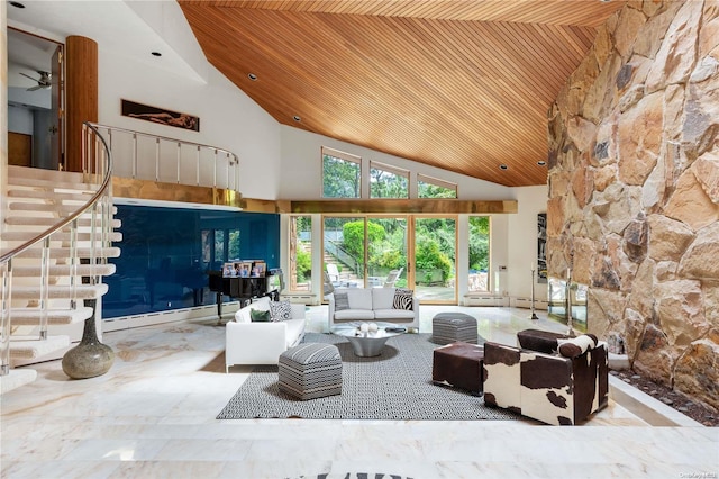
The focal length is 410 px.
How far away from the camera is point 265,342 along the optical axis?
531 centimetres

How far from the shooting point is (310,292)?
36.0 ft

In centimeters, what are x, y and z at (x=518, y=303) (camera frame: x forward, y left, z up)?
(1014, -393, -157)

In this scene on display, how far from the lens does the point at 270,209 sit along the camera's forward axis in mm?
10523

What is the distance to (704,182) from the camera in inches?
146

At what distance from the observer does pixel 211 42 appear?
805cm

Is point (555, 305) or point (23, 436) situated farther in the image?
point (555, 305)

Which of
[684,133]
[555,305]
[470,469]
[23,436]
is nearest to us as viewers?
[470,469]

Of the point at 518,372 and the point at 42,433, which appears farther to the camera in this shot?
the point at 518,372

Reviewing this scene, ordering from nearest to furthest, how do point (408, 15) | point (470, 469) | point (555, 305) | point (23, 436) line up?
point (470, 469) → point (23, 436) → point (408, 15) → point (555, 305)

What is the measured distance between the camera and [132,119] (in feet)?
26.6

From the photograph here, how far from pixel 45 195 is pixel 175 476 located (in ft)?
14.8

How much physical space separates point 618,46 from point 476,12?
1.78 metres

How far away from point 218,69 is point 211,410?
310 inches

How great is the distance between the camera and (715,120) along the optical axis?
362 cm

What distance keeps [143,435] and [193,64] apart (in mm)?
7489

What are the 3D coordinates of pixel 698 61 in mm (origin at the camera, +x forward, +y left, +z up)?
(3799, -3139, 1650)

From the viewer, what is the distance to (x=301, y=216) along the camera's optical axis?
11148mm

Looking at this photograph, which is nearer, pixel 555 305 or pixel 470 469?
pixel 470 469

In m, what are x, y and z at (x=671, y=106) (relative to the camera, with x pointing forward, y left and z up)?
(4.13, -3.14, 1.34)

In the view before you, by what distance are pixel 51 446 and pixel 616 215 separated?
19.9 feet

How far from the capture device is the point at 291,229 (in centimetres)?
1117

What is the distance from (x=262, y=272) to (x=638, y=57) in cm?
680
